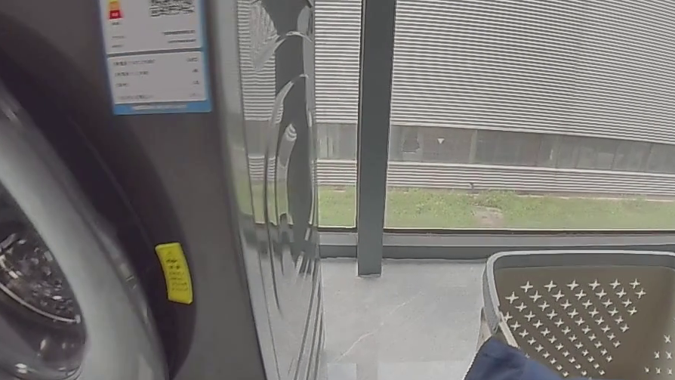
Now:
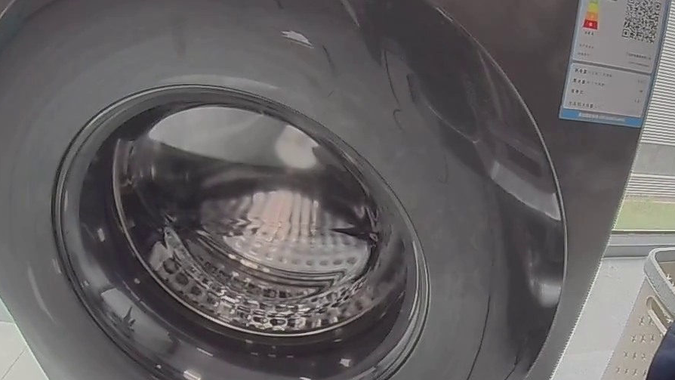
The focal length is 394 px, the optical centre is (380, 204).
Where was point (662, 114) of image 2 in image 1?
[588, 103]
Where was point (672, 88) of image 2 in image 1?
[598, 74]
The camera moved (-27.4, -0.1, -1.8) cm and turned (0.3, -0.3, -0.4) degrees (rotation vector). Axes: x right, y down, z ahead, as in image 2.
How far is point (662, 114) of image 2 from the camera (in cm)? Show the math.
Same point in image 1: (588, 103)
Lens distortion: too large to triangulate
Depth ≈ 105.1 cm
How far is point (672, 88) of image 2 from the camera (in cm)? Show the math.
Same point in image 1: (598, 74)
Lens distortion: too large to triangulate
Depth ≈ 101.3 cm
